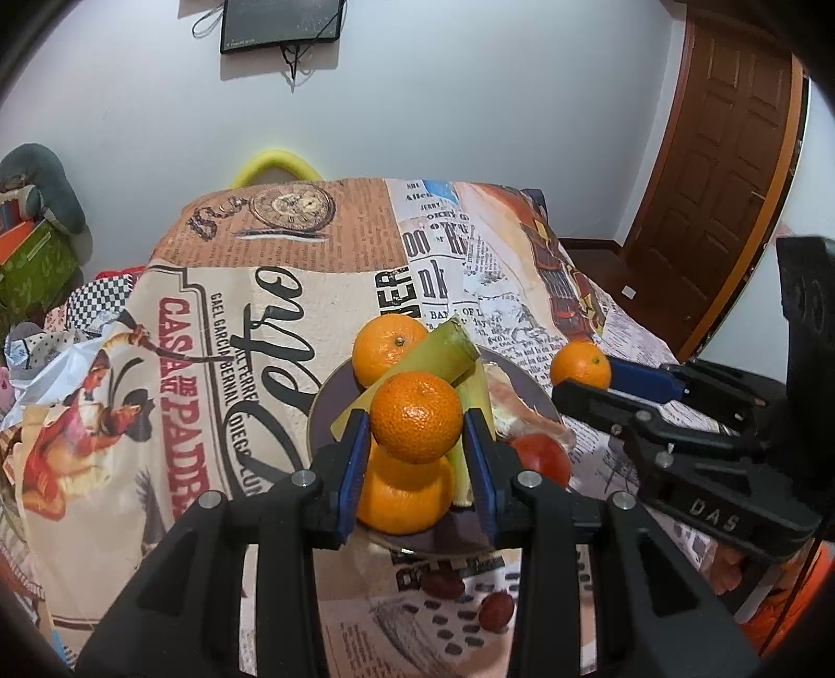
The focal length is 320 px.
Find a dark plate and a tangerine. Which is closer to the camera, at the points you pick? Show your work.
Dark plate: at (456, 537), depth ≈ 16.7 cm
Tangerine: at (386, 337), depth ≈ 23.1 cm
Compare the depths: 16.7 < 23.1
Closer: dark plate
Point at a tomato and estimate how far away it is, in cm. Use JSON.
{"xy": [540, 452], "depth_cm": 17.5}
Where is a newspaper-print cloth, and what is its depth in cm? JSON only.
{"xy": [271, 278], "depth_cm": 33.0}
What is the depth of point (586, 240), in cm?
182.5
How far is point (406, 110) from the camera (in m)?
0.99
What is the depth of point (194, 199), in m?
0.92
